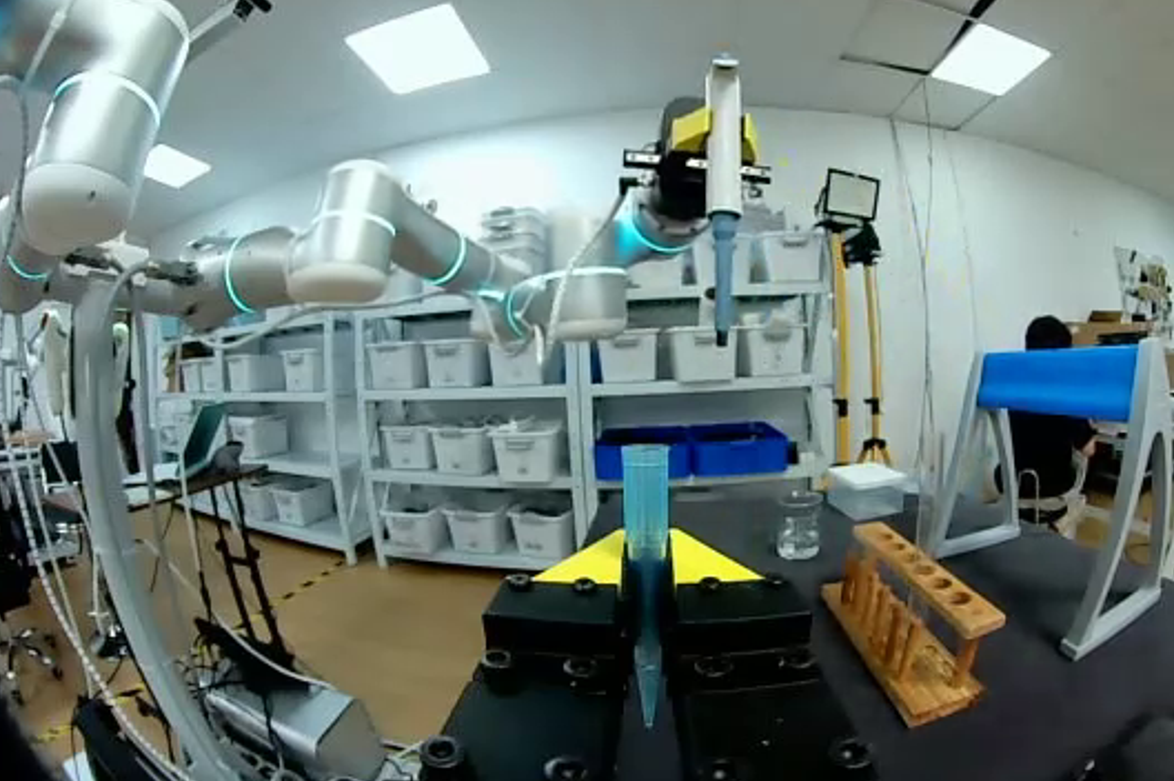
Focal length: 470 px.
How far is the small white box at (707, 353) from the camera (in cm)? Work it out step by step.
Actual span ≈ 27.4 cm
Opposite edges: (671, 353), (735, 353)
Span in the image = 735 − 671 = 64 px
Distance = focal length × actual span / span in the image = 470 × 27.4 / 64 = 201.2 cm
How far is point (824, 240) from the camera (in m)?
2.012
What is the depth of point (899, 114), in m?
2.482
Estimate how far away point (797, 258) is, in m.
2.032
